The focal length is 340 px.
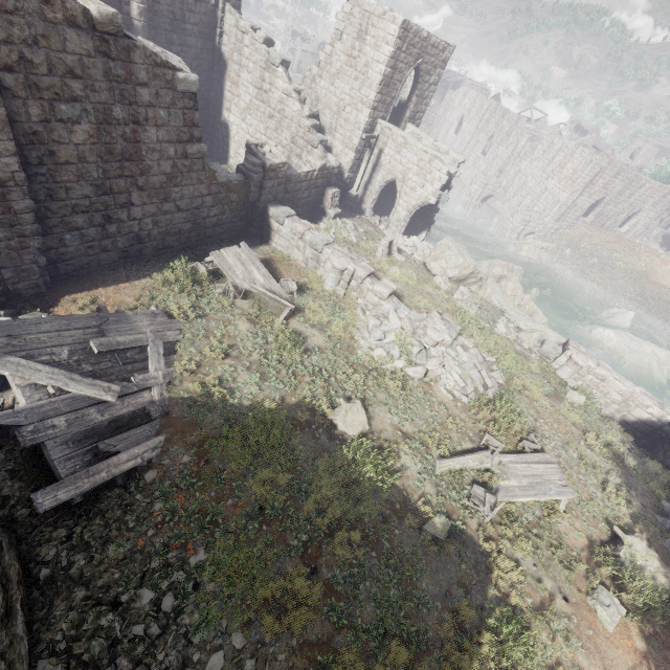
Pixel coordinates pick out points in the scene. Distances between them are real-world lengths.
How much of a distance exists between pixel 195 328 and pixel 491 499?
9.65m

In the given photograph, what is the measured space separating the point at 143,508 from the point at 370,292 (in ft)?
33.3

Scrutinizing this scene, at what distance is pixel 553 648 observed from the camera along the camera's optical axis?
265 inches

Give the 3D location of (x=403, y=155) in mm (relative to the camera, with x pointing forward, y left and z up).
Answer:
(20328, -4161, 10895)

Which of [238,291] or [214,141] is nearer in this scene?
[238,291]

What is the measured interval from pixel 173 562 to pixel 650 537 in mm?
12450

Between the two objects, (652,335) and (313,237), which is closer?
(313,237)

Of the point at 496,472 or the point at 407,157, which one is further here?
the point at 407,157

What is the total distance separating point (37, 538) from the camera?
227 inches

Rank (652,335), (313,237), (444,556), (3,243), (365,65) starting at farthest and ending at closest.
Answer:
(652,335) > (365,65) > (313,237) > (3,243) > (444,556)

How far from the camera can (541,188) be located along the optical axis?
38.7 meters

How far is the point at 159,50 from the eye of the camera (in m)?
9.16

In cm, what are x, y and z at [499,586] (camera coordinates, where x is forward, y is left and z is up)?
(731, -360, -549)

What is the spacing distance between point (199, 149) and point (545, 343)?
16.3 m

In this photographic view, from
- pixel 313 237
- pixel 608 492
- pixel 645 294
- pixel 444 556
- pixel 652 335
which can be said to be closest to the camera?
pixel 444 556

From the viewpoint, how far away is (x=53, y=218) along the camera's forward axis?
9.13 m

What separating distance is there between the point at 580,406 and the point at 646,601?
6721mm

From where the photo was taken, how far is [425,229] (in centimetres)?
2428

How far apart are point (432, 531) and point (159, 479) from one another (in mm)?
6144

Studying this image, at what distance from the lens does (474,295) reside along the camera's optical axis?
17.5m

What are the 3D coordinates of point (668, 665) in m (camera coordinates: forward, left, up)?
(7.15, -7.11, -7.05)

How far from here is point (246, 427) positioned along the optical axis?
27.8 ft

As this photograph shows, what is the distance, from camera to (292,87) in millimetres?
17094
